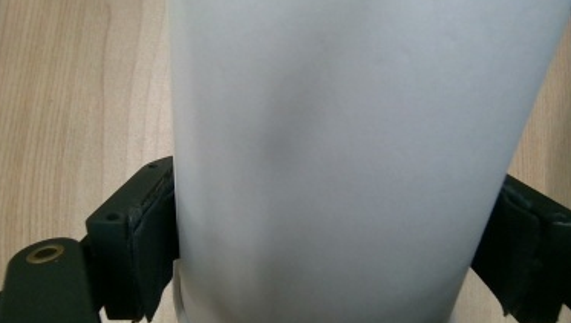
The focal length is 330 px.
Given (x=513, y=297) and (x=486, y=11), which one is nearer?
(x=486, y=11)

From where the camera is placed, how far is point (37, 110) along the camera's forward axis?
0.507 feet

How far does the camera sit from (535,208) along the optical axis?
2.30 inches

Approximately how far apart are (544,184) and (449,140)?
0.581ft

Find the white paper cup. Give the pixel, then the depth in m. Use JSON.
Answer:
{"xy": [339, 163], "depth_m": 0.041}

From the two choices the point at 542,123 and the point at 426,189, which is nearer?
the point at 426,189

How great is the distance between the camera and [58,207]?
0.149m

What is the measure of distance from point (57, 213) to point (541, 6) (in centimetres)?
17.7

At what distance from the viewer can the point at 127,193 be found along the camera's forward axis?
6.6 cm

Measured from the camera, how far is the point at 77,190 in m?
0.151

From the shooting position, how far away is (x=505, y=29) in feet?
0.127

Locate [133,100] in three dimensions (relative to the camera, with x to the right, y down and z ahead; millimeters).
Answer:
(-74, -30, 160)

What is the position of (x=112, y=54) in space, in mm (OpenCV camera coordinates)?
(-85, -53, 163)

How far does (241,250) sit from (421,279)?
0.095ft

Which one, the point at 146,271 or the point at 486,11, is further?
the point at 146,271

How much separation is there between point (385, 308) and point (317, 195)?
24 millimetres

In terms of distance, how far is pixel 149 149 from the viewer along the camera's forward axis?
15.7 centimetres

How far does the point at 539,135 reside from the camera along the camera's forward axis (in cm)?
18.1
